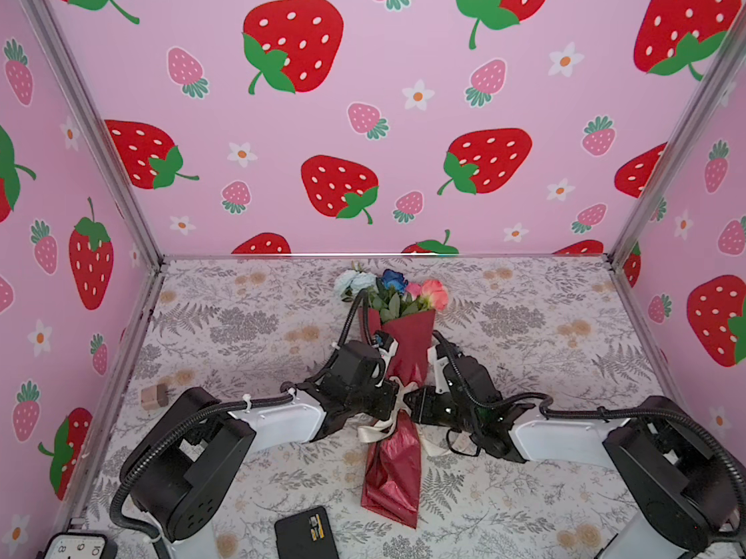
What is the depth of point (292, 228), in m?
1.221
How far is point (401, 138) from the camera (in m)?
1.034
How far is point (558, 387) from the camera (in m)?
1.016
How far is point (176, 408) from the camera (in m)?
0.516
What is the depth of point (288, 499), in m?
0.862
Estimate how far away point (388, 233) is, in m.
1.229
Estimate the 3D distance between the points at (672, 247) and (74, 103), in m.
1.258
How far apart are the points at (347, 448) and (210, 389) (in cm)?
31.3
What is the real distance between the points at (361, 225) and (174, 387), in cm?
56.9
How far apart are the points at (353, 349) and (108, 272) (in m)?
0.662
